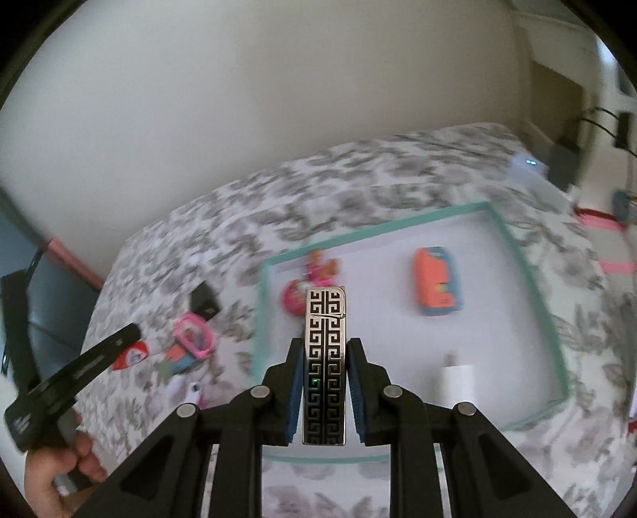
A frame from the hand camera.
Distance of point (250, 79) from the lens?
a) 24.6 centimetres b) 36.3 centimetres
b)
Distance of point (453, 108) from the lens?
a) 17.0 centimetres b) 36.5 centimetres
b)
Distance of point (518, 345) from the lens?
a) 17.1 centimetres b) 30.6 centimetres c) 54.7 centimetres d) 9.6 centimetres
a)
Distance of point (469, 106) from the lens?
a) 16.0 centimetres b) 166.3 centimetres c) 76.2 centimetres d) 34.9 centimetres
d)
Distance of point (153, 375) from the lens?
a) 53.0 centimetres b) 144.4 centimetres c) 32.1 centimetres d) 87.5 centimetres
c)
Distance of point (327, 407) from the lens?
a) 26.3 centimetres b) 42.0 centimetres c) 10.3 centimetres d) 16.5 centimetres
c)
